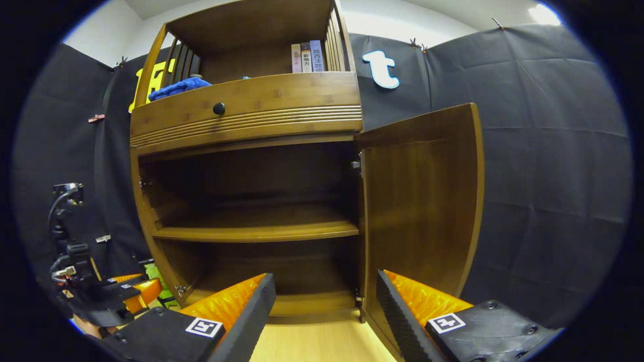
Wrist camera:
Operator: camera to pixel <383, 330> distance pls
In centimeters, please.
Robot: The depth is 34.8 centimeters.
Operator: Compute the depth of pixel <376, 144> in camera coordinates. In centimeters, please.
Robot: It's roughly 34.1 centimeters from the lens.
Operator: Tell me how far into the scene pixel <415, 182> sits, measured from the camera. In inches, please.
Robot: Roughly 9.7 inches.
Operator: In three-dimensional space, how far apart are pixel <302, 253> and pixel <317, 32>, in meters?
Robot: 1.089 meters
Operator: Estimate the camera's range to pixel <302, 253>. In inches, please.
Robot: It's roughly 33.7 inches from the lens.
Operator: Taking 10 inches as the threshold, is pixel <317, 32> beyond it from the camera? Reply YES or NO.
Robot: YES
